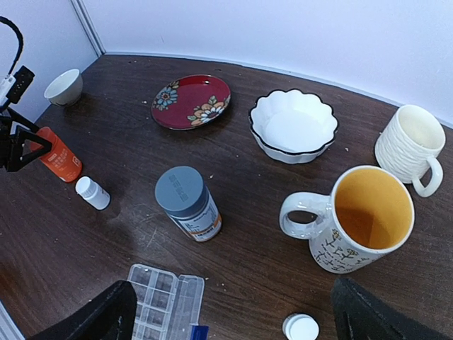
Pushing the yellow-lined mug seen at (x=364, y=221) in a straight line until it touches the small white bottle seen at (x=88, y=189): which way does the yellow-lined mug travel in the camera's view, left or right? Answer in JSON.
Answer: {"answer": "left"}
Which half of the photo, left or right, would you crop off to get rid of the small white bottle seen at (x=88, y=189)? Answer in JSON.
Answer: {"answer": "left"}
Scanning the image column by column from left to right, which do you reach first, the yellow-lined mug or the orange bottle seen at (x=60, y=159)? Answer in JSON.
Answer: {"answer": "the orange bottle"}
